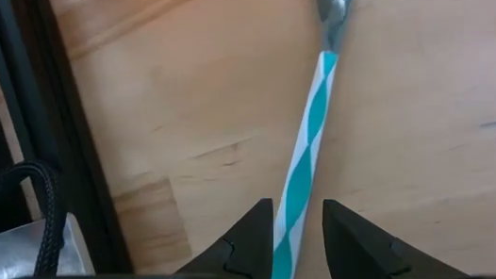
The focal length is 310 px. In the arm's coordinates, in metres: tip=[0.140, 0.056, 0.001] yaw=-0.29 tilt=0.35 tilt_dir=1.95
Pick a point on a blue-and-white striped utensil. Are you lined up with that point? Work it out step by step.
Blue-and-white striped utensil: at (303, 174)
Where the gripper would land: (302, 204)
Error right in the image ≈ -0.001 m
Error up in the image ≈ 0.012 m
Image right, in the arm's axes = (cos(yaw), sin(yaw)) = (cos(-0.29), sin(-0.29)) = (0.958, -0.286)
Image up, in the arm's axes = (-sin(yaw), cos(yaw)) = (0.286, 0.958)
Move = error right * image right + error up * image up = -0.001 * (0.958, -0.286) + 0.012 * (0.286, 0.958) = (0.002, 0.012) m
New position = tip + move = (0.140, 0.056) + (0.002, 0.012) = (0.142, 0.068) m
Length of the move = sqrt(0.002^2 + 0.012^2) = 0.012 m
Lined up (within 0.02 m)? 0.012 < 0.02, so yes
